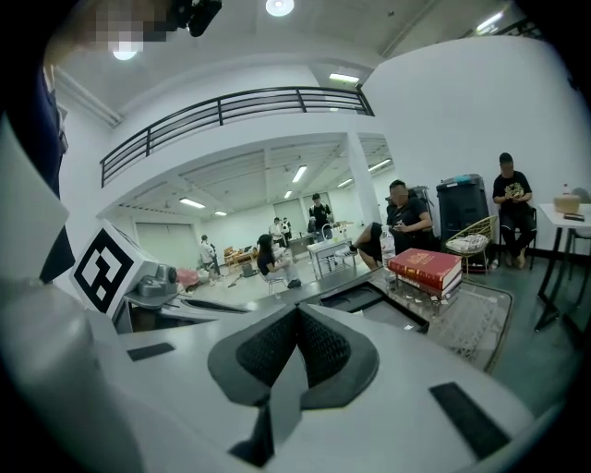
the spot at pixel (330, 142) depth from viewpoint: 2.84 m
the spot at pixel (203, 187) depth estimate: 3.06 m
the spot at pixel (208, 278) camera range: 4.17 m
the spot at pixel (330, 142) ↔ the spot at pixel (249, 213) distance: 3.29 m
